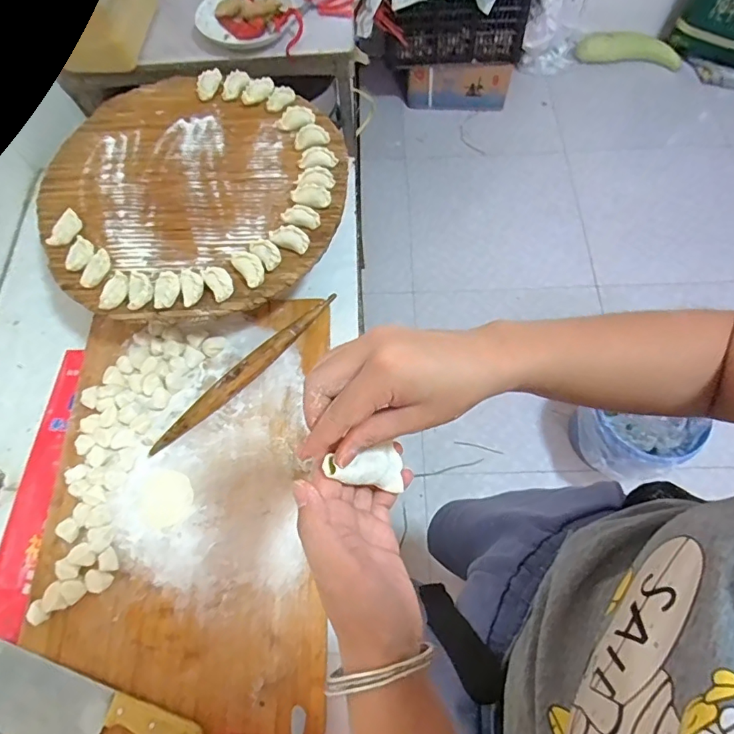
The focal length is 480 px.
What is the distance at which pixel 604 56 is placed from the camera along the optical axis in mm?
2068

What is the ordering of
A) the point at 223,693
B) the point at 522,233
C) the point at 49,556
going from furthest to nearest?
the point at 522,233 → the point at 49,556 → the point at 223,693

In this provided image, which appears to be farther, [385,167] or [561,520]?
[385,167]

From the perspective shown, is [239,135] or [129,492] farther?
[239,135]

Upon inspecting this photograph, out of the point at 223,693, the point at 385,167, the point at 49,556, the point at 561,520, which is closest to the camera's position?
the point at 561,520

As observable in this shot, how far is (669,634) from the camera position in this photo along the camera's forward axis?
0.231m

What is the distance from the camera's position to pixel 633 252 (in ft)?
5.245

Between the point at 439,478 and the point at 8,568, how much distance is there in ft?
3.276

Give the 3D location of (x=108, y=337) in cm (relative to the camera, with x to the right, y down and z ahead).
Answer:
(-40.3, -4.6, 75.0)

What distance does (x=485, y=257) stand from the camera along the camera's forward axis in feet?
5.370

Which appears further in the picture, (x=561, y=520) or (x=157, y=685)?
(x=157, y=685)

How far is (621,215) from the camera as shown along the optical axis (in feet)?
5.574

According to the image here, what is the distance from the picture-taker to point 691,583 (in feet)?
0.786

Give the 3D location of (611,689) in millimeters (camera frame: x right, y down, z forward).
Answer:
(120, 158, 236)

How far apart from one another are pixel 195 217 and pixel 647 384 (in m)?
0.630

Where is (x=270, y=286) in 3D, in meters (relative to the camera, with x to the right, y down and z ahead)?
(-0.130, -0.109, 0.649)

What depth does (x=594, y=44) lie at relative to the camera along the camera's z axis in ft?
6.678

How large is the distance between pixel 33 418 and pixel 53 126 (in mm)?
708

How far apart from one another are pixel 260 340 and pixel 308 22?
0.778m

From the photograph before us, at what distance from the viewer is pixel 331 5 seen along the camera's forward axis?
3.430 ft

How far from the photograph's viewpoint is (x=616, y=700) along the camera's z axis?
0.229 m

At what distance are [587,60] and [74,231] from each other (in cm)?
227.5

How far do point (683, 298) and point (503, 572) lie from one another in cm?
145.4
